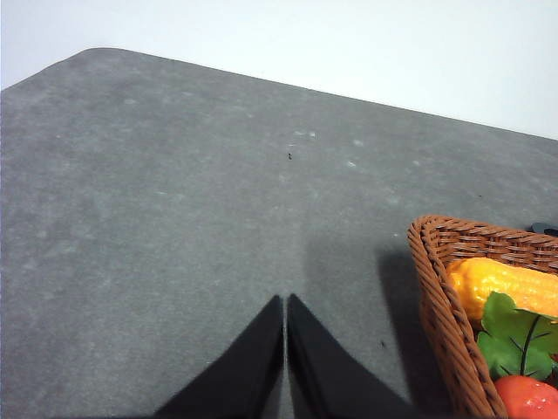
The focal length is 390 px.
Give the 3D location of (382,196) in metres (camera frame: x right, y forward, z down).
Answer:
(0.104, 0.448, -0.014)

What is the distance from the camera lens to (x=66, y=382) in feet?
0.690

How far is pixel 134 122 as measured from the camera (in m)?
0.473

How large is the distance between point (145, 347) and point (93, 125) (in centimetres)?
30.4

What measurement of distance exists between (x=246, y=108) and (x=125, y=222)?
315mm

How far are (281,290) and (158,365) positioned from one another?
0.333 feet

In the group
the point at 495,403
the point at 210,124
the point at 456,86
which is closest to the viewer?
the point at 495,403

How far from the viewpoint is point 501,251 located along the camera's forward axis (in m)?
0.306

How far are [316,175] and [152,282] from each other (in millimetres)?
240

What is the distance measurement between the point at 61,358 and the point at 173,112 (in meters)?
0.367

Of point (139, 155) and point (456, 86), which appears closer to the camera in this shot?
point (139, 155)

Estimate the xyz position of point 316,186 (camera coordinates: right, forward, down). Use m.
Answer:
(0.029, 0.439, -0.025)

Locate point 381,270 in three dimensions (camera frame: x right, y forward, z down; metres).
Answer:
(0.078, 0.340, 0.052)

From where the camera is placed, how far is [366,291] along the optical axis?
1.031 ft

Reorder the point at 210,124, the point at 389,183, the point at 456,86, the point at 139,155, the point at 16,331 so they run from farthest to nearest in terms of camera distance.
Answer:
the point at 456,86 → the point at 210,124 → the point at 389,183 → the point at 139,155 → the point at 16,331

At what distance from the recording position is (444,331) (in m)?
0.210

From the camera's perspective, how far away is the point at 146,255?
299 mm

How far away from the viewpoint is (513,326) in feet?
0.714

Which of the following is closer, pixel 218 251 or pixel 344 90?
pixel 218 251

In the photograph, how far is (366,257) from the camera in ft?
1.154

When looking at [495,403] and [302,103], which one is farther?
[302,103]

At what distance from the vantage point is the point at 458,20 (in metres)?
0.669

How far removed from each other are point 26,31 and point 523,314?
2.751 feet
